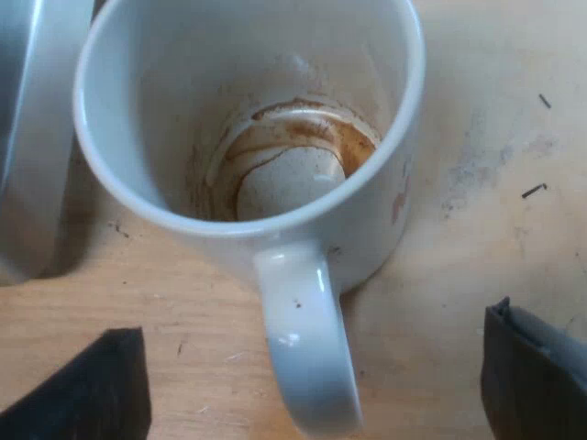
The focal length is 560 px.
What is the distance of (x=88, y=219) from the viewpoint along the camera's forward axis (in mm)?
229

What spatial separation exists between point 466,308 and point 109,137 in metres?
0.13

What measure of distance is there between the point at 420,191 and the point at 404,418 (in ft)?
0.27

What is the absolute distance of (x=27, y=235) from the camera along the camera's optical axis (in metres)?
0.20

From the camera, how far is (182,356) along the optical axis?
20.7 centimetres

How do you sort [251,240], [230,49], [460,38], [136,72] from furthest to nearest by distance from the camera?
[460,38], [230,49], [136,72], [251,240]

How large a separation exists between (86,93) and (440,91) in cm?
14.2

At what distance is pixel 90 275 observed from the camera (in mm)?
222

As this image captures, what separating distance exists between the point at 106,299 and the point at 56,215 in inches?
1.46

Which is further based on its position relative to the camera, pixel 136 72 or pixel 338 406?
pixel 136 72

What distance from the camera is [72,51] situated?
0.22 metres

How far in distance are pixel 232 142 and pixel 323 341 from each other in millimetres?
108

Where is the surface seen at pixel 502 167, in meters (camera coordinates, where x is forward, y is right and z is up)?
(0.212, 0.075, 0.024)

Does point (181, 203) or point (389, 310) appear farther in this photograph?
point (389, 310)

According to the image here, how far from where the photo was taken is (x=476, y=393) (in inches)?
7.47

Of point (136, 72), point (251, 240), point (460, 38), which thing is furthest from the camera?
point (460, 38)

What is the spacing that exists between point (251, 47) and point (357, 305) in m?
0.10

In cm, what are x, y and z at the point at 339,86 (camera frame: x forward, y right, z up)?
(19.1, 1.3, 4.9)

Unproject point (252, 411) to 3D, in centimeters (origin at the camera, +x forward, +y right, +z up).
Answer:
(19.8, -1.7, -6.4)

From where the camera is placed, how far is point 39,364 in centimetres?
21.4

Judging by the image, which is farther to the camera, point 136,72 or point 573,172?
point 573,172

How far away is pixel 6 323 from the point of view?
221 millimetres

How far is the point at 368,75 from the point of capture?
171 mm
